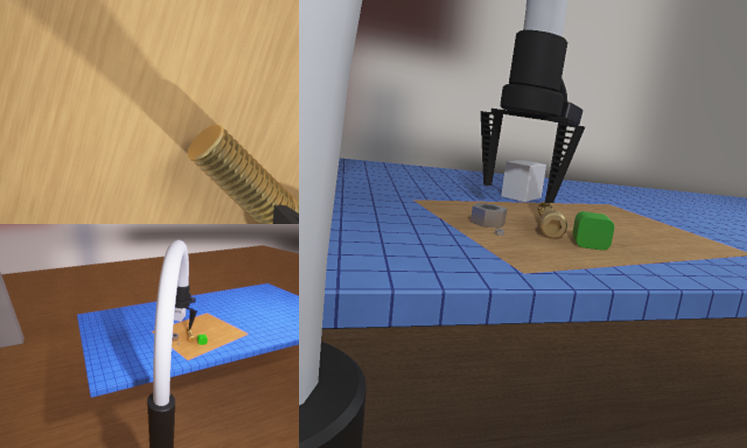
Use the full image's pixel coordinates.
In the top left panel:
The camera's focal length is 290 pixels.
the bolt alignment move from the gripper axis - Right: 4.5 cm and up: 1.4 cm.
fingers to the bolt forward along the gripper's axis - 0.6 cm.
